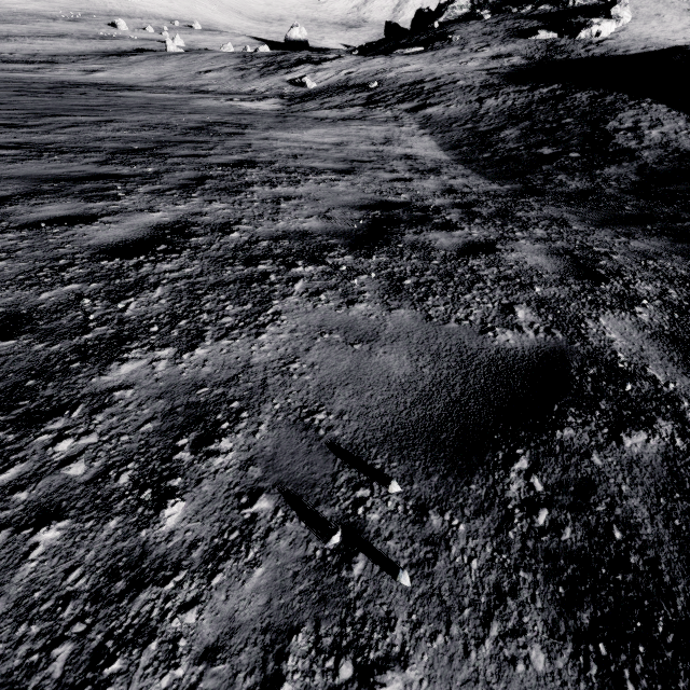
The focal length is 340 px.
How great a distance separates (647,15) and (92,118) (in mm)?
52400

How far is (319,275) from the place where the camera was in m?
2.77

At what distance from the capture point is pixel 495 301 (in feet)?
8.53

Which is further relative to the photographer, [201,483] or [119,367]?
[119,367]

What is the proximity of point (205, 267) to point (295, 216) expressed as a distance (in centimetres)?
182

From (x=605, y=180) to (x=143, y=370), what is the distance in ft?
35.6

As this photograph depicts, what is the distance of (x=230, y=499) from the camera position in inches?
46.3

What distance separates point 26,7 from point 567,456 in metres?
107

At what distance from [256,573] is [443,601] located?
54 centimetres

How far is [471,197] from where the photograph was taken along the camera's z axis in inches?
254

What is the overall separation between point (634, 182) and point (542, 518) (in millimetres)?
10570

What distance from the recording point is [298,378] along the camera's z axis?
5.61ft

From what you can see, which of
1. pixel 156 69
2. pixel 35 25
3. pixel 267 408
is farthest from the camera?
pixel 35 25

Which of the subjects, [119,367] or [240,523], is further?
[119,367]

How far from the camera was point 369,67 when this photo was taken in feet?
82.5

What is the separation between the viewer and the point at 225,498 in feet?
3.87

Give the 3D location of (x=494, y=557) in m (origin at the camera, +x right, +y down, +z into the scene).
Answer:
(0.47, 0.67, 1.08)

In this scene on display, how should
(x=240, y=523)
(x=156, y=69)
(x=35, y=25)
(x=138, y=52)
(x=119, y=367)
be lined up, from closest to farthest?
(x=240, y=523)
(x=119, y=367)
(x=156, y=69)
(x=138, y=52)
(x=35, y=25)

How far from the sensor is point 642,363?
2.05 meters

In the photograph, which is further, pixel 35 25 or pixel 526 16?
pixel 35 25

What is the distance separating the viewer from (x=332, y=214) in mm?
4469

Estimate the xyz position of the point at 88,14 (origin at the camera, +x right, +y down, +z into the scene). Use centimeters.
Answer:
(-4968, -6411, 6694)

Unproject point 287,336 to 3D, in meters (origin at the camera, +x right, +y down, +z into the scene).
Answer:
(-0.34, -0.05, 2.00)
